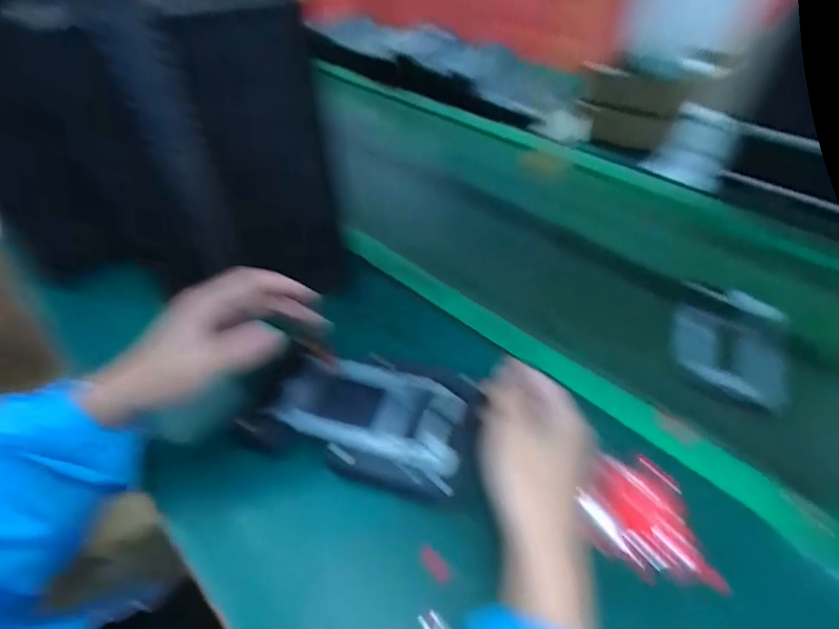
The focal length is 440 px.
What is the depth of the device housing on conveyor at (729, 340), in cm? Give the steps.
Endpoints: (736, 290), (736, 401)
Physical size ≈ 11.3 cm
Size in pixels = 401 − 290 = 111 px
Distance = focal length × physical size / size in pixels = 440 × 11.3 / 111 = 44.8 cm
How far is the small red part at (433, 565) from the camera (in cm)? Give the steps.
Endpoints: (421, 547), (448, 580)
Physical size ≈ 2.9 cm
Size in pixels = √((448 − 421)² + (580 − 547)²) = 43 px
Distance = focal length × physical size / size in pixels = 440 × 2.9 / 43 = 29.7 cm
